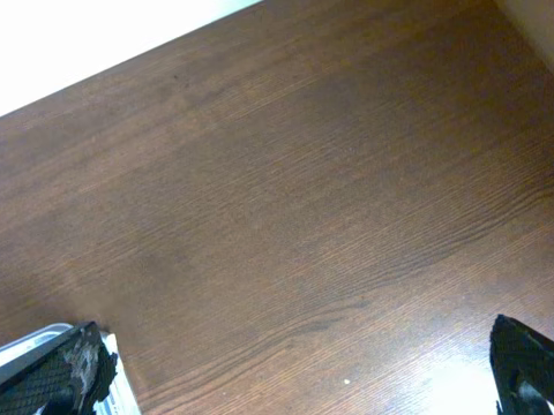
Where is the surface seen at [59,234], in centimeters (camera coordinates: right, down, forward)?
(-25.8, 3.2, 44.5)

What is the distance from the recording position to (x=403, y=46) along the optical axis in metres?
0.51

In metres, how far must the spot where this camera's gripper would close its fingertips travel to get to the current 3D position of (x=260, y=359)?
0.34

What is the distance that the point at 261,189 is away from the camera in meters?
0.46

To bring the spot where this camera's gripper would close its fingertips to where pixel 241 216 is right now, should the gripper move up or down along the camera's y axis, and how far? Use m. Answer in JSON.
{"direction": "up", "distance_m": 0.024}

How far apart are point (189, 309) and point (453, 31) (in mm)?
503

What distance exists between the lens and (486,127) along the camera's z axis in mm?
474

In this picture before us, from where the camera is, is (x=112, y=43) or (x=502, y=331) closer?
(x=502, y=331)

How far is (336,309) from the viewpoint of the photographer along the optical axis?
420 mm

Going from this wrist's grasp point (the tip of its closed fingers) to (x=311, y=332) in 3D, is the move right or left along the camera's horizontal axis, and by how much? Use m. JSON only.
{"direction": "right", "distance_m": 0.037}

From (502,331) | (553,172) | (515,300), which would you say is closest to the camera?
(502,331)

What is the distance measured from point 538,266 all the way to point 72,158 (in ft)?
1.90

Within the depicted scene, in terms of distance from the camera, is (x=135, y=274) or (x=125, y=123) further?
(x=125, y=123)

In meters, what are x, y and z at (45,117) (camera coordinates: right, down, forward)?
(-0.299, -0.117, 0.484)

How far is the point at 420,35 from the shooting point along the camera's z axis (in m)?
0.51

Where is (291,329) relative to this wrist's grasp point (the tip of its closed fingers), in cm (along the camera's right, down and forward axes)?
(1.5, 10.1, 32.1)

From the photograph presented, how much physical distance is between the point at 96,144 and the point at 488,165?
1.618ft

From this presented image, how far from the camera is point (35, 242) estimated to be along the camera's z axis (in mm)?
443

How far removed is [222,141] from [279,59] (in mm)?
140

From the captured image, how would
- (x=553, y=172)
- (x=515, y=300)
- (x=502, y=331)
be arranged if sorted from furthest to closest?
(x=553, y=172), (x=515, y=300), (x=502, y=331)

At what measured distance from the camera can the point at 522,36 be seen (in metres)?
0.51

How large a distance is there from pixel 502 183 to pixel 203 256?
1.225 ft

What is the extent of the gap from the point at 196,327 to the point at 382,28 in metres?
0.46

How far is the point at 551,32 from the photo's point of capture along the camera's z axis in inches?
18.70

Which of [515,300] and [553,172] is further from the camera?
[553,172]

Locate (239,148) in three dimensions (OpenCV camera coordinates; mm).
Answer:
(-47, -75, 471)

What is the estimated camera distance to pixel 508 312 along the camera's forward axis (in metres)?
0.42
